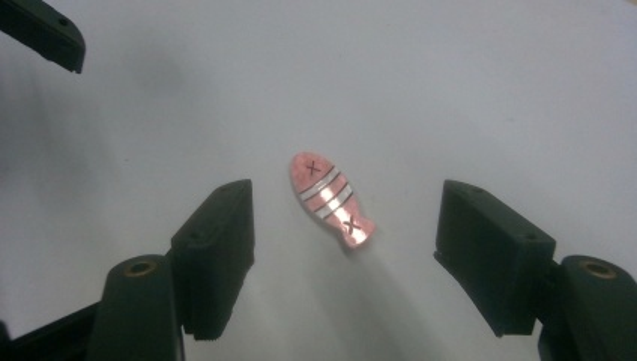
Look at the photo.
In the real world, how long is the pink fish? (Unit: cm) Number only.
5.6
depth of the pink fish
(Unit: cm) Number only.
16.3
